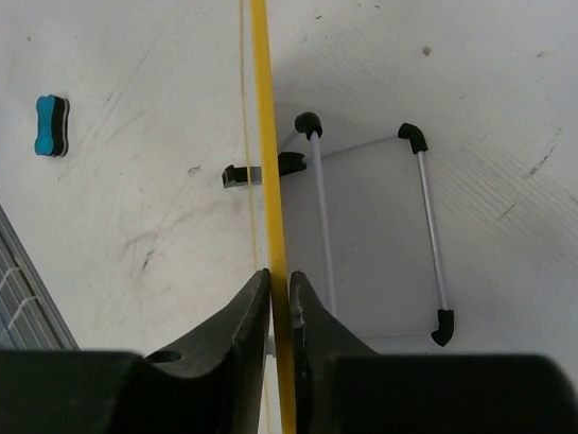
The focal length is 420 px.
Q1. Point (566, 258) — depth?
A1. About 25.4 cm.

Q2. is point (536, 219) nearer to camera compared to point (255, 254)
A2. Yes.

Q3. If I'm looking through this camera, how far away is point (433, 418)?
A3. About 3.1 cm.

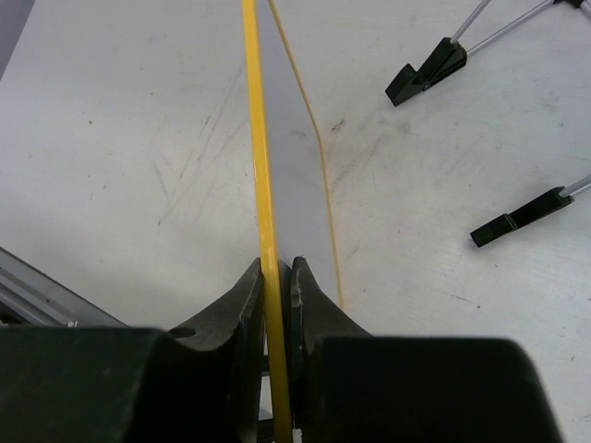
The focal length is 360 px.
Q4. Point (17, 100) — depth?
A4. About 56.4 cm.

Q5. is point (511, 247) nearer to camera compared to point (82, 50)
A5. Yes.

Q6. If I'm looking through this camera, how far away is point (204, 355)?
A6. About 4.7 cm.

